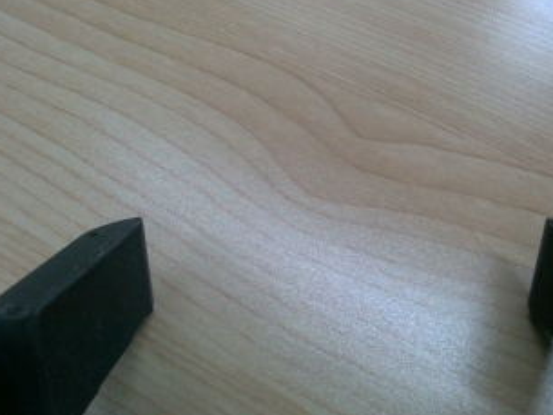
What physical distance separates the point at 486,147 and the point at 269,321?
81 millimetres

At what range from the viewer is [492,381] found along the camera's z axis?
85mm

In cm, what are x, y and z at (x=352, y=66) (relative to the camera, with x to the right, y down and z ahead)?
(2.6, -4.8, 13.1)

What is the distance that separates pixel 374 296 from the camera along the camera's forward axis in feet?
0.314

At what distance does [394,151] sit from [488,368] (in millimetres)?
62

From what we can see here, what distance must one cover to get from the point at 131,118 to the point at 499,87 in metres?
0.118

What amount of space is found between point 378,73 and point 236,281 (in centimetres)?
8.2

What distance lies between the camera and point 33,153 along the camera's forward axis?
12.3 centimetres

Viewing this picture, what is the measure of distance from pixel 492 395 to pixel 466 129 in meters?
0.074

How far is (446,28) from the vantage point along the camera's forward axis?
0.450 feet

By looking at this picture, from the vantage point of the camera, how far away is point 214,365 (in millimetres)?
91

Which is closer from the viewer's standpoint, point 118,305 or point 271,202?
point 118,305

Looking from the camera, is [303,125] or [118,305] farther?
[303,125]

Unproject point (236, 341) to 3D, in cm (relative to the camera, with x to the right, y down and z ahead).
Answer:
(-0.9, 3.2, 9.3)

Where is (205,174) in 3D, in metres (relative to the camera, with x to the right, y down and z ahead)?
(-0.020, -0.009, 0.115)

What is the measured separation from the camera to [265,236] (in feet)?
0.345

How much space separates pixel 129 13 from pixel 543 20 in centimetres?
15.2

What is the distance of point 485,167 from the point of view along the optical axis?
110 millimetres

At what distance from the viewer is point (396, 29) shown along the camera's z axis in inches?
5.45

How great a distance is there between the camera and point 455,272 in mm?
97

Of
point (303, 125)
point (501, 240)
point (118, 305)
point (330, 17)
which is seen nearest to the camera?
point (118, 305)

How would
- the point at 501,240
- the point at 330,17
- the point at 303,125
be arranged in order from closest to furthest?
the point at 501,240, the point at 303,125, the point at 330,17
